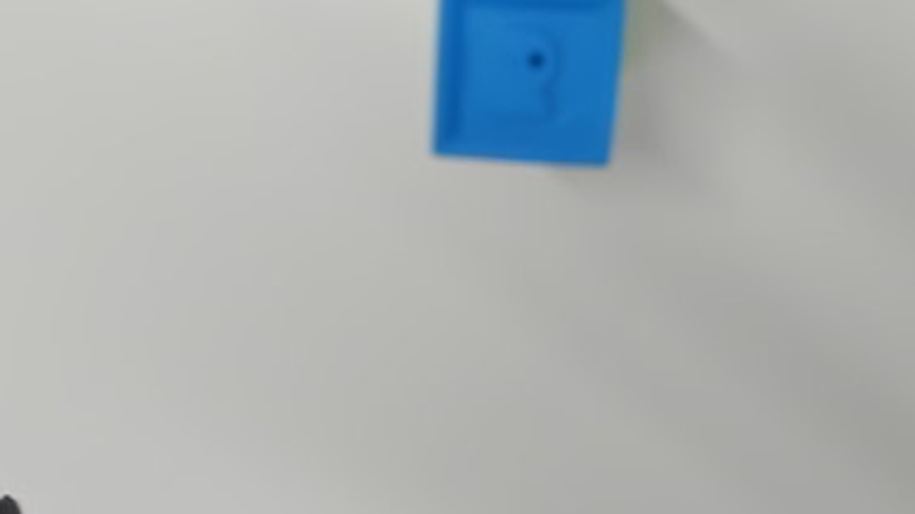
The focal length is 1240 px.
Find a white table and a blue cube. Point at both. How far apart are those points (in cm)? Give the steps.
White table: pixel (111, 111), depth ≈ 46.7 cm
Blue cube: pixel (529, 64), depth ≈ 35.7 cm
Difference across the image ≈ 15.9 cm
Depth difference = 46.7 - 35.7 = 11.0 cm
Straight-line distance = √(difference across the image² + depth difference²) = √(15.9² + 11.0²) = 19.3 cm
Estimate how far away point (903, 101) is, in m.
0.468
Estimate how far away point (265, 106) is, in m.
0.467
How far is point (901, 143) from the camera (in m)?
0.472
